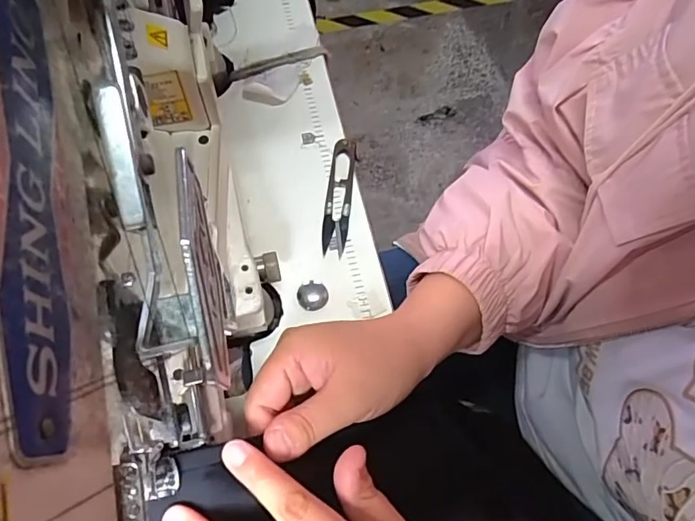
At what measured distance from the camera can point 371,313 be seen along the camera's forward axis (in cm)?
40.5

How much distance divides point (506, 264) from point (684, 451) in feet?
0.457

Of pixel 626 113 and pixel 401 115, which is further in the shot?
pixel 401 115

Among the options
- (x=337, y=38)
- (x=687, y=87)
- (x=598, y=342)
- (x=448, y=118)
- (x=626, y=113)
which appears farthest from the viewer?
(x=337, y=38)

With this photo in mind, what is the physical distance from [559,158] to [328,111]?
0.201 meters

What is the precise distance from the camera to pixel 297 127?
18.13 inches

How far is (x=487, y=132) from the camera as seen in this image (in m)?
1.453

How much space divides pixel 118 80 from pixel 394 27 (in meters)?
1.739

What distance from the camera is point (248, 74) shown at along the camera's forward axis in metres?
0.470

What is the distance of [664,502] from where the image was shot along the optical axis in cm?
29.7

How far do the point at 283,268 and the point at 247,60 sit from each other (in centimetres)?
20.9

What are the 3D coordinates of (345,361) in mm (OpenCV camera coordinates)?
(-1, 57, 289)

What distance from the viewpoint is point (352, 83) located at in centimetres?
154.9

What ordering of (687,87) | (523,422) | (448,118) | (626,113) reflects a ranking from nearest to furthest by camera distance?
(687,87) < (626,113) < (523,422) < (448,118)

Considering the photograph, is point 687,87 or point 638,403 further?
point 638,403

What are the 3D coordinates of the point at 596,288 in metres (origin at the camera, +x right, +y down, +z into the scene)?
(0.155, 0.018, 0.332)

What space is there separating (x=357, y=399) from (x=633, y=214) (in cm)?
18.3

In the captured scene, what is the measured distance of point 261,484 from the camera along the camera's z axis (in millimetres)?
245

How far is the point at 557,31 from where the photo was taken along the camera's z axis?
14.18 inches

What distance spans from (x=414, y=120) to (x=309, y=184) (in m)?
1.098

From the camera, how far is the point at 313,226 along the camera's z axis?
0.427m

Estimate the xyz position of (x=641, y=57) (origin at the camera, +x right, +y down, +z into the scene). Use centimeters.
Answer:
(16.4, -11.3, 29.8)

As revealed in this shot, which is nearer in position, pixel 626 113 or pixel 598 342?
pixel 626 113
